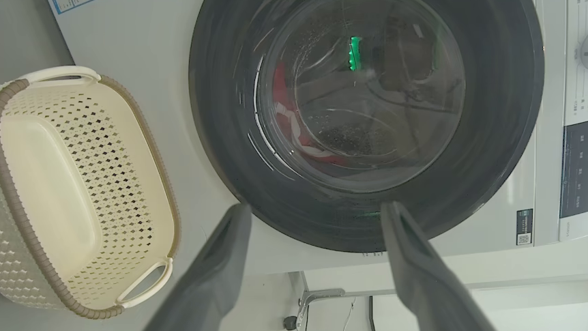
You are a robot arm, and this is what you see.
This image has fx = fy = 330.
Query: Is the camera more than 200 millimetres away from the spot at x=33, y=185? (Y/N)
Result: Y
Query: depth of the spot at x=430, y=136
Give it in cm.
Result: It's about 48.6 centimetres away.
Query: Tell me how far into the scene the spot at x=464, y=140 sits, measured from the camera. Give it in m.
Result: That's 0.451 metres.
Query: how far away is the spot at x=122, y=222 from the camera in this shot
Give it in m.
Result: I'd estimate 0.551 metres.
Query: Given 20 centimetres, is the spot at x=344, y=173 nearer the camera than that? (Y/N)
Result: N
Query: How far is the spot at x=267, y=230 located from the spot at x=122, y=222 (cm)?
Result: 23.6 centimetres
